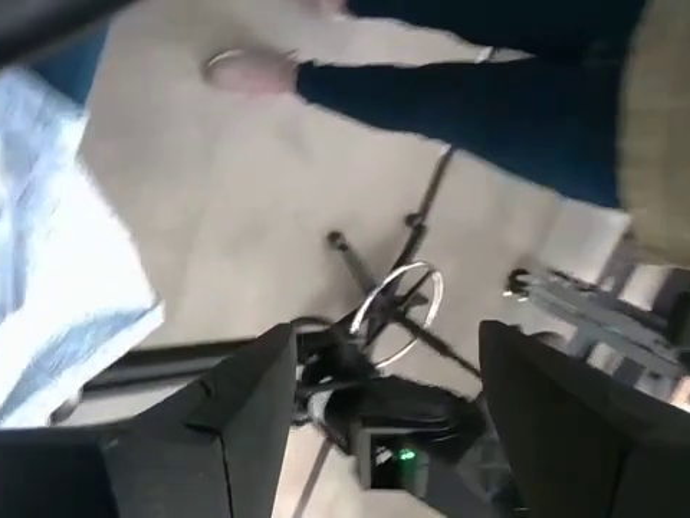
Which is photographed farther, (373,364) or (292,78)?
(292,78)

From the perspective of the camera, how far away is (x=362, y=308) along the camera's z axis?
1640mm

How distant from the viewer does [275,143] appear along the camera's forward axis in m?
1.285

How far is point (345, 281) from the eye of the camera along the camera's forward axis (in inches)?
68.47

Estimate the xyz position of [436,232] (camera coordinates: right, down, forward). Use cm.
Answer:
(38.8, -11.2, 197.6)

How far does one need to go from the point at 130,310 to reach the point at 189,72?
1.034 m

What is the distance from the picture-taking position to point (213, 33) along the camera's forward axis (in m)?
1.056

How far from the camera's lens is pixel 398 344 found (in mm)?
2109

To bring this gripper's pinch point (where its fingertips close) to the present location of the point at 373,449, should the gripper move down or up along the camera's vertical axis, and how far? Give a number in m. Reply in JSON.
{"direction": "down", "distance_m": 0.123}

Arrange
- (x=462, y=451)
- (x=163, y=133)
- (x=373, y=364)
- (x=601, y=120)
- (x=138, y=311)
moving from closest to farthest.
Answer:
(x=138, y=311)
(x=462, y=451)
(x=373, y=364)
(x=601, y=120)
(x=163, y=133)

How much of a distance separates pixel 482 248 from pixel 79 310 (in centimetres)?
229.9

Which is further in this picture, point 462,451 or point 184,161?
point 184,161

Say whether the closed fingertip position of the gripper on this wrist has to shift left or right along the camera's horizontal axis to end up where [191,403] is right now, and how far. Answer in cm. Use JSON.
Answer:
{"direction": "left", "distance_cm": 3.4}

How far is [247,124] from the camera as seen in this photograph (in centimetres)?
120.8

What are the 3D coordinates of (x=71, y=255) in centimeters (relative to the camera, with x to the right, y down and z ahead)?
(-7.2, -0.1, 12.2)

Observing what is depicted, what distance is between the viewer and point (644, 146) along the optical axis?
18.51 inches

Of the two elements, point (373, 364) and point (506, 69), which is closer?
point (373, 364)

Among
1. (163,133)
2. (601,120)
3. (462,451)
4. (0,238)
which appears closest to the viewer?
(0,238)

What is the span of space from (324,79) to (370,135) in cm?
51.3

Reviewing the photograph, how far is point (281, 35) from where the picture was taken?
3.812 ft

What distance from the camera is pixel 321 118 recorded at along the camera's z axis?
1357 mm

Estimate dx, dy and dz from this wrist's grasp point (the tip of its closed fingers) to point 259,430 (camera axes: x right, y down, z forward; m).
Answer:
(-0.025, 0.006, -0.037)

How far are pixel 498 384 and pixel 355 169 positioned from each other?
1.473m

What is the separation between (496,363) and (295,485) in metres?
2.250

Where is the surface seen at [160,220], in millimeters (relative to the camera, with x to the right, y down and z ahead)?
(-458, -94, 1160)

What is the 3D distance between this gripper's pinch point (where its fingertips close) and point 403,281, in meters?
1.781

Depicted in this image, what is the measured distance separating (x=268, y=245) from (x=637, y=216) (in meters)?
1.068
